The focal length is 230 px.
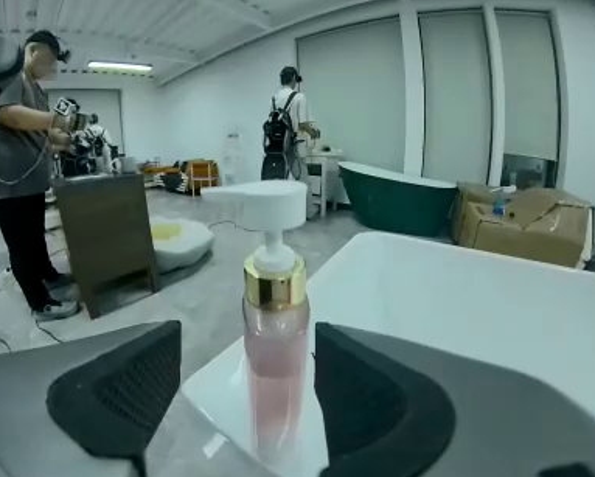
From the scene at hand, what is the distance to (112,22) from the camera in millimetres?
1905

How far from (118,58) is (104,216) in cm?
462.7

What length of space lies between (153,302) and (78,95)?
5.778 metres

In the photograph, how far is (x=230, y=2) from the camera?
6.870ft

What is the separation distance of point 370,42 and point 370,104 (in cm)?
89.3

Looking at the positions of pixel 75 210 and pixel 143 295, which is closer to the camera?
pixel 75 210

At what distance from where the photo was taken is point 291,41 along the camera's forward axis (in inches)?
121.00

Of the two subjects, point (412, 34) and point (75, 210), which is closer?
point (75, 210)

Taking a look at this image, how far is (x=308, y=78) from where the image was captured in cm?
324.4

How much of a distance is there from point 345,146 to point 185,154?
13.616 feet

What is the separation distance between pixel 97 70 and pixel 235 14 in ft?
12.658

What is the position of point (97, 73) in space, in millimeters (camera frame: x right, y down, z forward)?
(-4537, -3830, 3363)

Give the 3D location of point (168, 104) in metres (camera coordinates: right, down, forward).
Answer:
(-3.446, -3.683, 5.136)

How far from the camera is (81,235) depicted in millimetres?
892

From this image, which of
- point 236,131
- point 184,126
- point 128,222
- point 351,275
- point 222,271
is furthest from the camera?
point 184,126

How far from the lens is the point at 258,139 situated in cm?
397.1

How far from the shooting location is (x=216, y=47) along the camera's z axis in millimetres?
3494

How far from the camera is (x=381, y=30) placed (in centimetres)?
247.1

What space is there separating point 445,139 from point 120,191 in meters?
3.389

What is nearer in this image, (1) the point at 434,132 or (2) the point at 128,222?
(2) the point at 128,222

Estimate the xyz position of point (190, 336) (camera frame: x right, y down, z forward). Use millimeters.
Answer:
(-538, 530, 1111)

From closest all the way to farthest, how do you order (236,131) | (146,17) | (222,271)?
(222,271) → (146,17) → (236,131)

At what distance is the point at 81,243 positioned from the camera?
903 millimetres
